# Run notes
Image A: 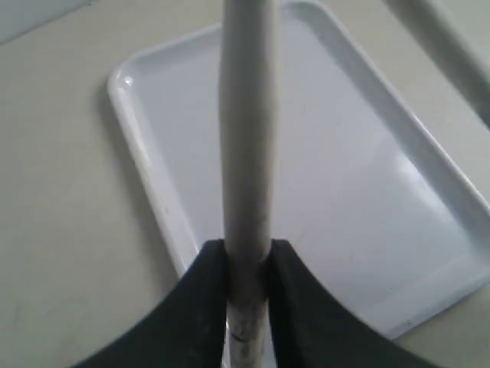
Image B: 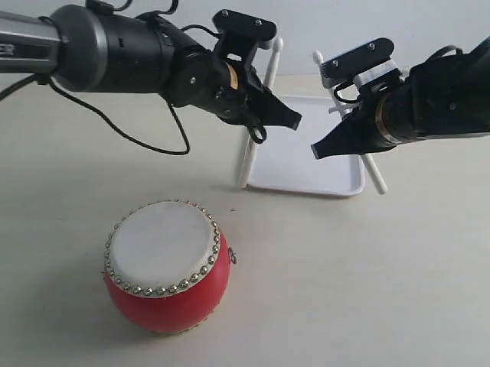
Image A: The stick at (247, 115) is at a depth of 8 cm.
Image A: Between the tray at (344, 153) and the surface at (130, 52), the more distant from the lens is the surface at (130, 52).
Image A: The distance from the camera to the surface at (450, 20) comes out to 34 cm.
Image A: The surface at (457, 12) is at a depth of 34 cm.
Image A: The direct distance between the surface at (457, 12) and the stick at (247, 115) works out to 35 cm.
